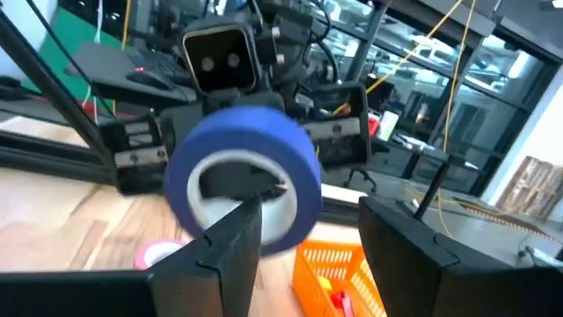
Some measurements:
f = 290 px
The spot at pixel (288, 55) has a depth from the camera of 241 millimeters.
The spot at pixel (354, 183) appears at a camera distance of 3557 millimeters.
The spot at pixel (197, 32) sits 178 millimeters from the camera.
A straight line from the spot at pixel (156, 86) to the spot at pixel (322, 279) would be 744 millimeters long.
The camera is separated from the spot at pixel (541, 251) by 3097 millimeters.
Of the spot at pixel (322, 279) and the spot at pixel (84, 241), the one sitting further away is the spot at pixel (322, 279).
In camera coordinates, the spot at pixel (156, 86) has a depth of 842 millimeters.
